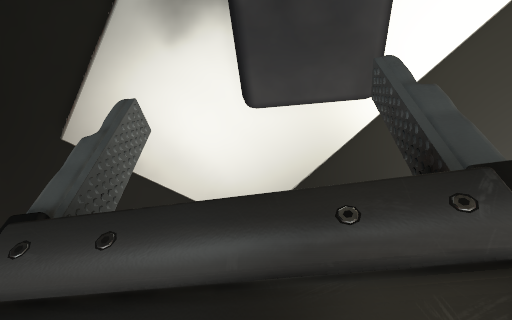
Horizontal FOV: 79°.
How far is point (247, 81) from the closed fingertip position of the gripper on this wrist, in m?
0.027

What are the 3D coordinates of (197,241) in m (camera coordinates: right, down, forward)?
(-0.012, 0.016, 0.062)

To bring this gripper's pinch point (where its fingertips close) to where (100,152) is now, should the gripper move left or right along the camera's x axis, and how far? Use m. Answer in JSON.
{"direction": "left", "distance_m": 0.057}

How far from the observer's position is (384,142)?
0.253 m

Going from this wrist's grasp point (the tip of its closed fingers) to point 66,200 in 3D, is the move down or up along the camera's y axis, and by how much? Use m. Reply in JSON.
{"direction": "down", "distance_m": 0.043}

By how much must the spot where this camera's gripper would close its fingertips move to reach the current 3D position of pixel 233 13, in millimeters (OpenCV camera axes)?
(-9, -41, 2)

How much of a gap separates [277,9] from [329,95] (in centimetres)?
5.5

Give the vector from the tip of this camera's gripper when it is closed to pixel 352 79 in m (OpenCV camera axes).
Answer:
(0.055, -0.014, 0.021)

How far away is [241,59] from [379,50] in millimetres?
72

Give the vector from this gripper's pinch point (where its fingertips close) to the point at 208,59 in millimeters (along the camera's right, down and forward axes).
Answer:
(-28, -33, 46)

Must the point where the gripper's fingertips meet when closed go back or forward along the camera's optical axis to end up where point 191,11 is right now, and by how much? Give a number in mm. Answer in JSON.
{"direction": "forward", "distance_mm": 28}

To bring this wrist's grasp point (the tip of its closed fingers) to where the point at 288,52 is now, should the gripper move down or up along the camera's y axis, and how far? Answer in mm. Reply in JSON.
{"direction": "up", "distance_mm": 26}

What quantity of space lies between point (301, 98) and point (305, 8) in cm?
4.8

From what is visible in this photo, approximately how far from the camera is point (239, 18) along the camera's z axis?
0.152 metres

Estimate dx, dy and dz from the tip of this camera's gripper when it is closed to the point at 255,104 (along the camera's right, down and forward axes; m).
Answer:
(0.001, -0.002, 0.033)

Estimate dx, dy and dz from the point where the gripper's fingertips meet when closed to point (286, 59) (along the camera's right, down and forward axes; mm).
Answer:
(18, -23, 14)

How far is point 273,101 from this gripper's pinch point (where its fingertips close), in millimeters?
33

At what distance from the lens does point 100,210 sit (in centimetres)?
11.2

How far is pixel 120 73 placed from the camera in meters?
0.202

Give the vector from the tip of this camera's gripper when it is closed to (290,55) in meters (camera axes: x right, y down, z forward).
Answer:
(0.020, -0.024, 0.013)
